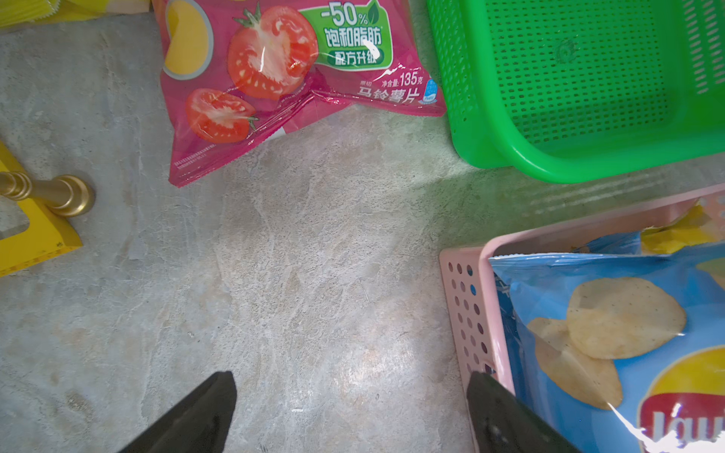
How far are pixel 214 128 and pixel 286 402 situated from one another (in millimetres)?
215

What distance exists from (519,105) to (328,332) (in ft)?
0.971

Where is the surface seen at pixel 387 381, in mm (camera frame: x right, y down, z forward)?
(32, 130, 241)

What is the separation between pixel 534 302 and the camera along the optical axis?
0.157 metres

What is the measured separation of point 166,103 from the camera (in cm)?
15.7

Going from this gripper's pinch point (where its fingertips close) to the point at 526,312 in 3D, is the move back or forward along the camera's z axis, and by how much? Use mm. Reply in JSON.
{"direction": "forward", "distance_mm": 65}

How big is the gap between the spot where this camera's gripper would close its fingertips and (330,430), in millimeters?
180

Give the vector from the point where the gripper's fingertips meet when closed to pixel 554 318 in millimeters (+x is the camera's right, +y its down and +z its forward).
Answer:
(119, -5, 55)

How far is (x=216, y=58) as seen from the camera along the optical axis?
0.479 ft

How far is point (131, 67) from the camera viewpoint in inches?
8.37

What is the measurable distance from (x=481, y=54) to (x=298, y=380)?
26.9cm

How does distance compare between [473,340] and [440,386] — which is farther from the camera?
[440,386]

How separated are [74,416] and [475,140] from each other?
0.385 m

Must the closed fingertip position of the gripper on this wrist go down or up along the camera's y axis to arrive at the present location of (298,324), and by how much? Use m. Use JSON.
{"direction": "down", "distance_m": 0.024}

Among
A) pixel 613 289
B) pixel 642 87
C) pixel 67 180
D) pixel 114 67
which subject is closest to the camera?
pixel 613 289

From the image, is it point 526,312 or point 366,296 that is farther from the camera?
point 366,296

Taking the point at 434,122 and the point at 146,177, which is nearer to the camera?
the point at 146,177

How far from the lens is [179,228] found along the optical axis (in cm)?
21.5

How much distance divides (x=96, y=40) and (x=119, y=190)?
11.7 centimetres

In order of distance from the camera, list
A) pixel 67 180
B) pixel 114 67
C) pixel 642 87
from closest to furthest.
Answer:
pixel 67 180 → pixel 114 67 → pixel 642 87

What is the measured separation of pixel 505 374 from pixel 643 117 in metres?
0.347

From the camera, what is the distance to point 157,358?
0.210 metres

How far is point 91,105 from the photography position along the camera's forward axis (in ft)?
0.680

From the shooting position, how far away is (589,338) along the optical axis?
0.464 ft

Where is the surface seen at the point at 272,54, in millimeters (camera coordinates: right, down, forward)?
(-47, -97, 145)

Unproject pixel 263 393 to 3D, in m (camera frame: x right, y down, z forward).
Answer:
(-0.079, 0.129, 0.222)

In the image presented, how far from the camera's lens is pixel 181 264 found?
215 millimetres
